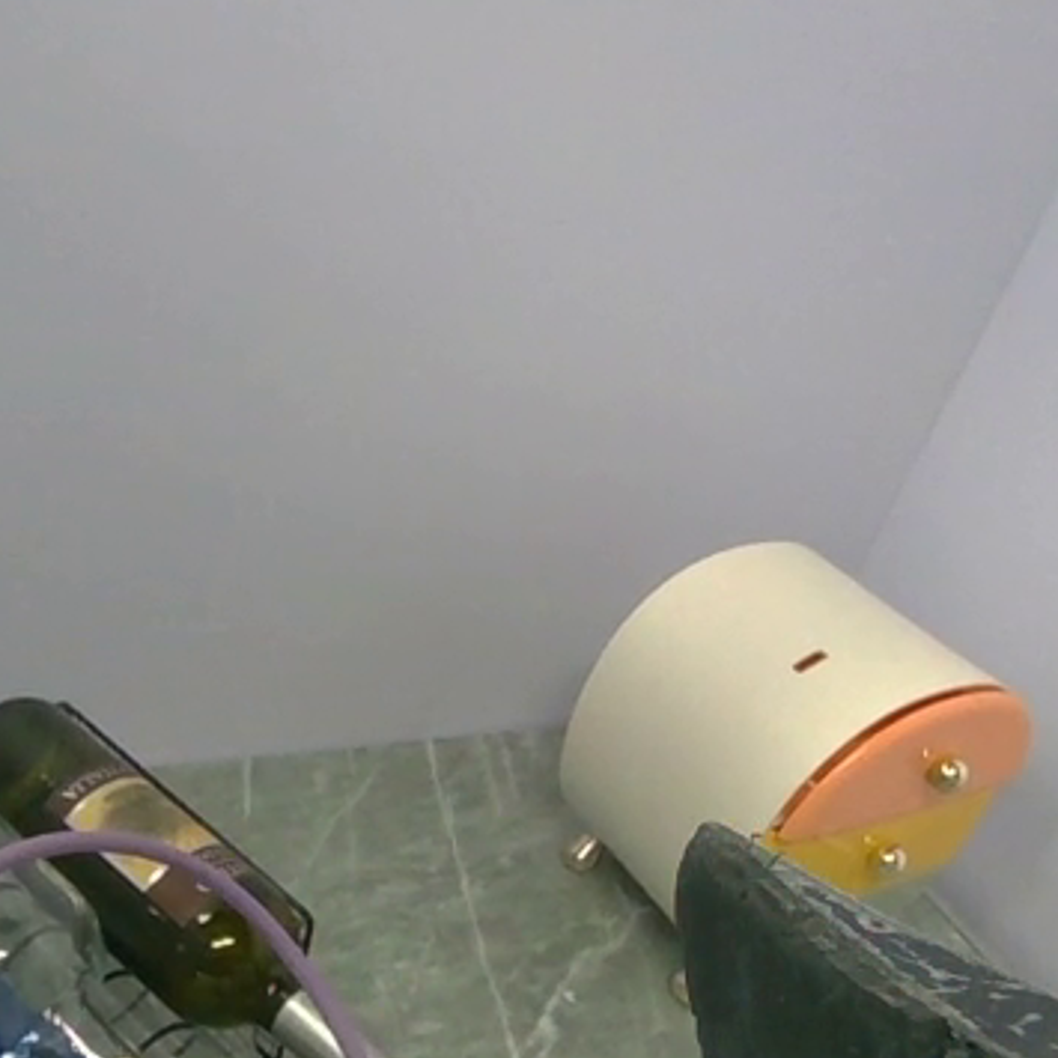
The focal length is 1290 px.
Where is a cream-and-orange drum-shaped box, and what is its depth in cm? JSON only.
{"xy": [788, 719], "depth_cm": 72.6}
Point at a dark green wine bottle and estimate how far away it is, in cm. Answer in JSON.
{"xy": [34, 761], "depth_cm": 64.1}
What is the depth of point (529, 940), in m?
0.857
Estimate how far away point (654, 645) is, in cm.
79.9
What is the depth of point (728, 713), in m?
0.752
